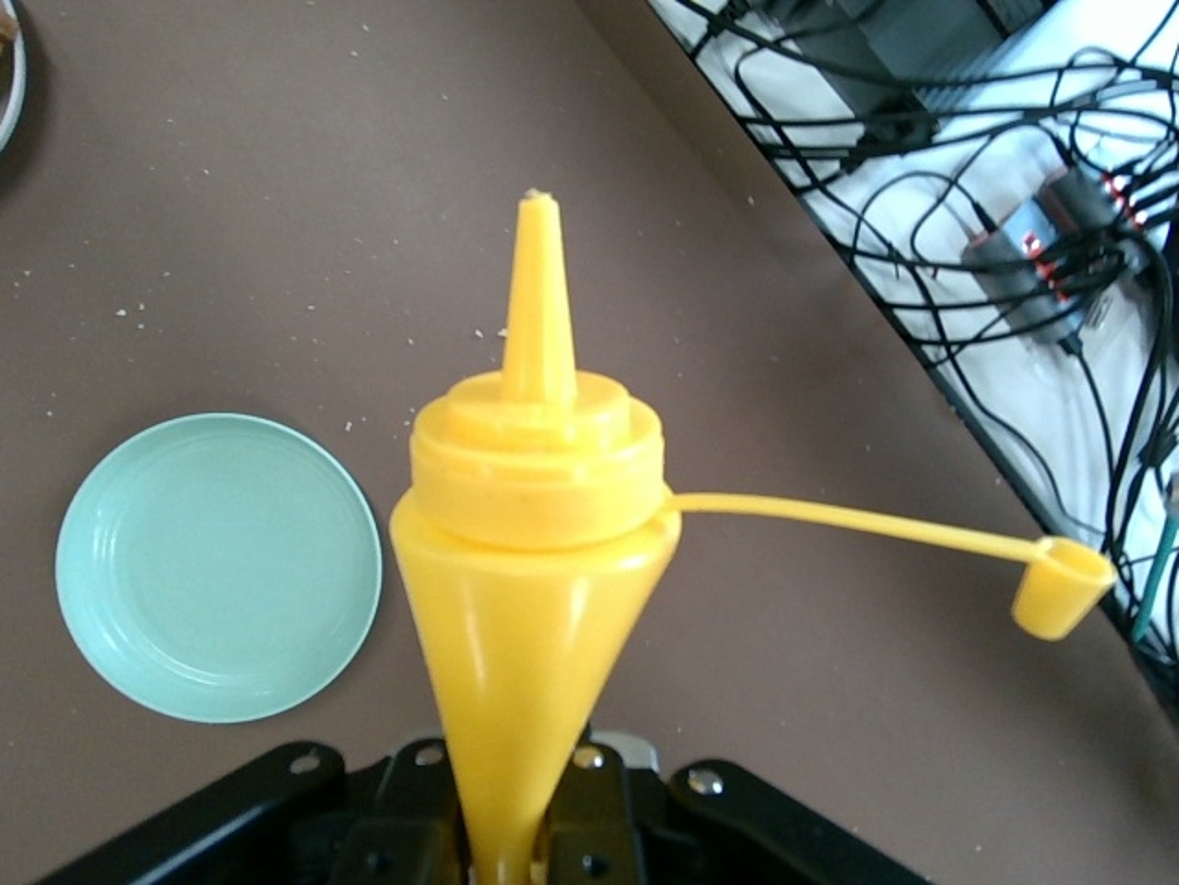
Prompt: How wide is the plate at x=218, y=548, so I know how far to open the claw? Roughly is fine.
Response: approximately 20 centimeters

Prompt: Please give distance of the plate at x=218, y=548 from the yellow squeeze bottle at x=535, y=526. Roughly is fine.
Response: approximately 44 centimeters

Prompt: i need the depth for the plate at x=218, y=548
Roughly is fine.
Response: approximately 47 centimeters

